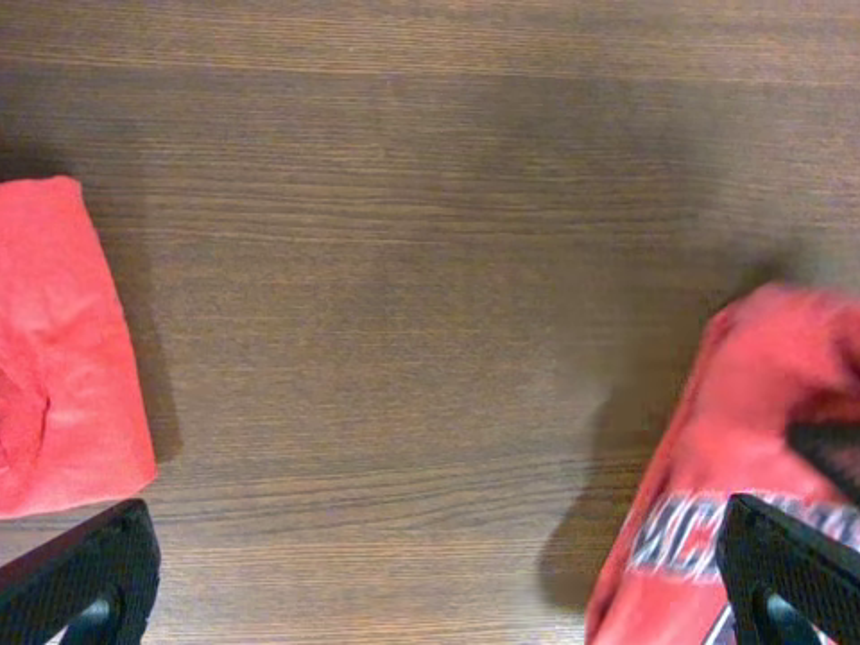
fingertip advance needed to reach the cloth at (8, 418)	18.2 centimeters
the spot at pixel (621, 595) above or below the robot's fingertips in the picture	below
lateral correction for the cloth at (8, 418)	left
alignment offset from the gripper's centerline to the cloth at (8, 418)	left: 23.1 centimeters, down: 10.8 centimeters
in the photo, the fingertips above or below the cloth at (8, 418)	below
